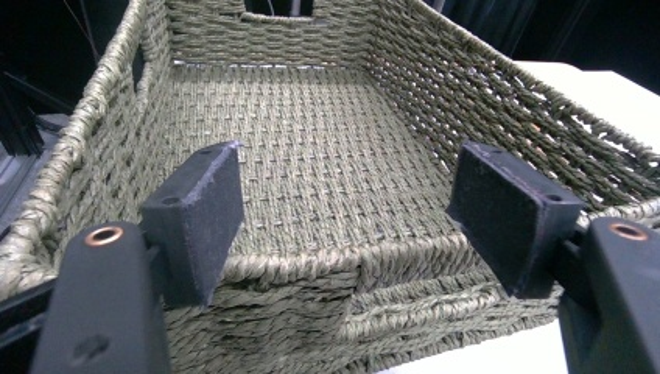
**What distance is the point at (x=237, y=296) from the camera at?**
100 millimetres

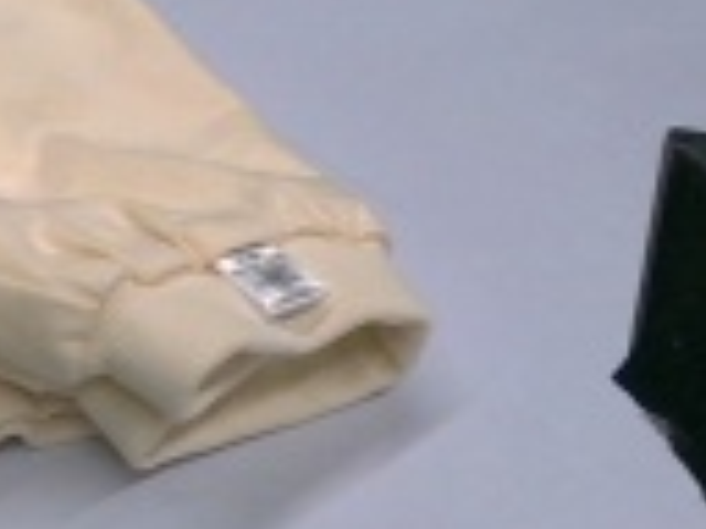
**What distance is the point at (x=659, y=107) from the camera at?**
453 millimetres

